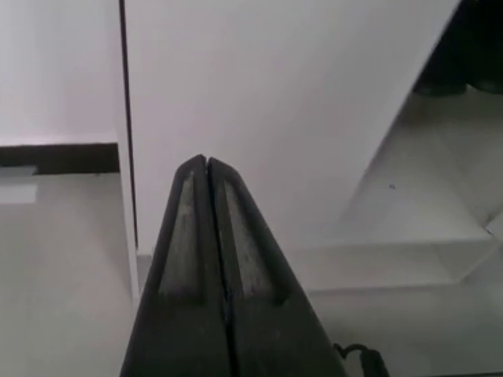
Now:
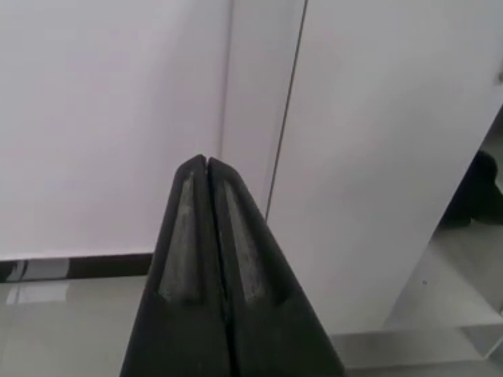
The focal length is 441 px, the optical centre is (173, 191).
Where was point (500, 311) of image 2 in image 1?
[485, 225]
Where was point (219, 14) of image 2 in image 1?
out of view
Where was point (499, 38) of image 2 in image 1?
out of view
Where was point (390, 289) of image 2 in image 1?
[343, 174]
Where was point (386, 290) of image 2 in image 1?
[338, 177]
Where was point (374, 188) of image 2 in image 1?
out of view
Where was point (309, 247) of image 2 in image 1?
[223, 93]
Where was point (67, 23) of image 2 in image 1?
out of view
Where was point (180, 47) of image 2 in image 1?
out of view
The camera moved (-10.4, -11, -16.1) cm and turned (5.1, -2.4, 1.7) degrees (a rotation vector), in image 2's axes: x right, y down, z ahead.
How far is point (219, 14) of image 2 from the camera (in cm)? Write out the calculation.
In image 1: out of view, so can't triangulate
Estimated depth: about 52.7 cm
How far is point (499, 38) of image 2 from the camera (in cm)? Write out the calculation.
In image 1: out of view, so can't triangulate
Estimated depth: about 35.7 cm
